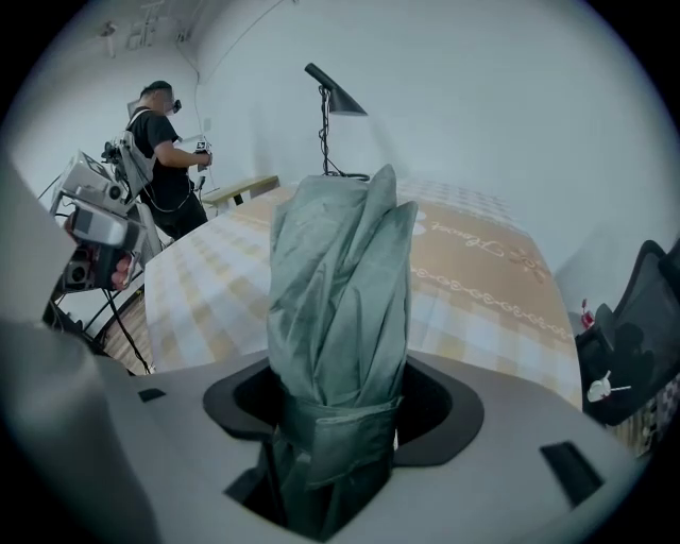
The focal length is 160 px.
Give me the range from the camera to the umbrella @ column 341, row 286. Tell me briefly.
The umbrella @ column 341, row 286 is at a depth of 7.5 cm.
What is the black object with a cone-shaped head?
It is a desk lamp.
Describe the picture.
A fisheye view shows a folded green umbrella at the gripper in front of a table with a patterned cloth and a black lamp, while a person wearing a headset and a backpack-like rig stands at the left.
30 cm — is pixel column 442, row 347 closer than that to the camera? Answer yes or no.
Yes.
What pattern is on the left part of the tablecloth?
Yellow and white checks
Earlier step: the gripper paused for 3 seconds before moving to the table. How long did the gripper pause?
The gripper paused for 3 seconds.
